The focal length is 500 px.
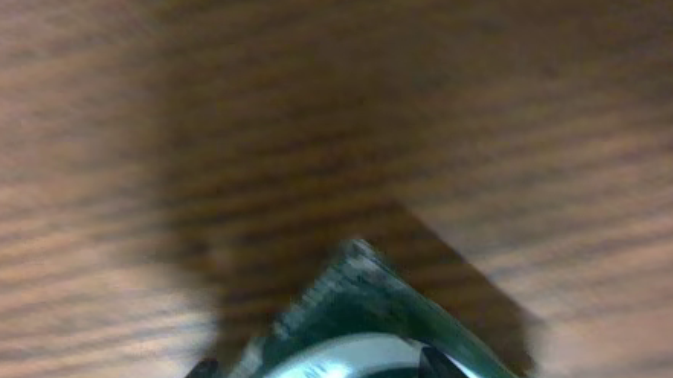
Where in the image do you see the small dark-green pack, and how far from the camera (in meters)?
(353, 313), 0.104 meters

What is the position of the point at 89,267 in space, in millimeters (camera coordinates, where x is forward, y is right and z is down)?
(120, -62, 20)

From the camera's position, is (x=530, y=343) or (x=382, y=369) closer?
(x=382, y=369)

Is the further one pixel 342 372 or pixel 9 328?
pixel 9 328

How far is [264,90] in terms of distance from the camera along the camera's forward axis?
0.116 meters

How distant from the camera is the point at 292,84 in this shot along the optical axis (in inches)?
4.55

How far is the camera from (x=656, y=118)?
118mm

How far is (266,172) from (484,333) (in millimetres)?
67

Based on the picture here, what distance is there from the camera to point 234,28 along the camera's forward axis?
114mm

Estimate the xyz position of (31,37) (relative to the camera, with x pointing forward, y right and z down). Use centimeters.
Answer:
(11.3, -7.1, -3.5)

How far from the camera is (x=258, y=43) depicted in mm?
114

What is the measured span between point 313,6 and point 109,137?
0.057 meters

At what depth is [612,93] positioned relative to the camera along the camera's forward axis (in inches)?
4.63

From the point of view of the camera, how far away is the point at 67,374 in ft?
0.402

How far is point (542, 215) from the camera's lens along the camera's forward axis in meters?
0.121

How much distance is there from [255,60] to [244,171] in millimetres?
26
